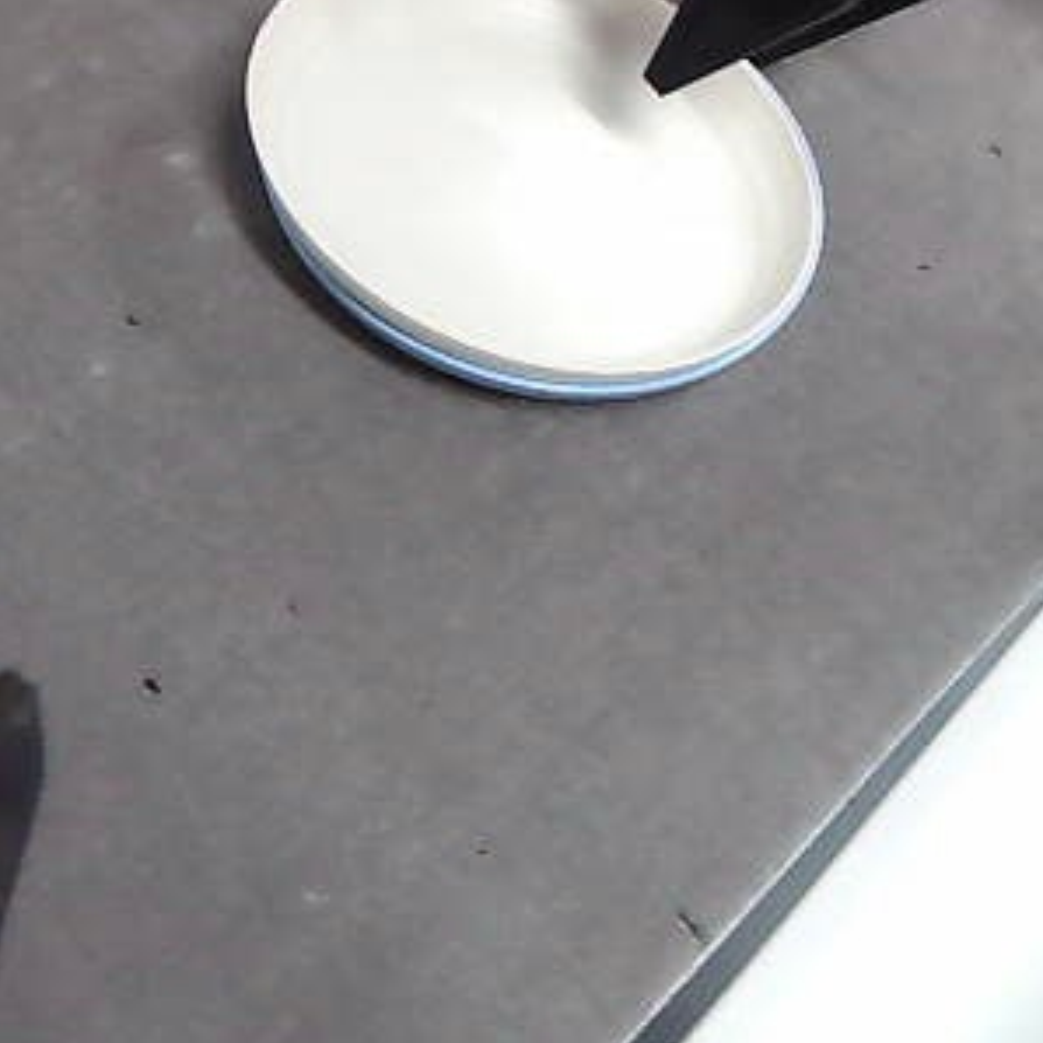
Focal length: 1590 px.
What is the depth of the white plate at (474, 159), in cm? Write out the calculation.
Real span ≈ 20.3 cm
Opposite edges: (267, 24), (787, 313)
Span in the image = √((787 − 267)² + (313 − 24)²) = 595 px
Distance = focal length × real span / span in the image = 1590 × 20.3 / 595 = 54.2 cm
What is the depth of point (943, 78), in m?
0.671
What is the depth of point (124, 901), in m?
0.396
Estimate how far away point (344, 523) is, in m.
0.473
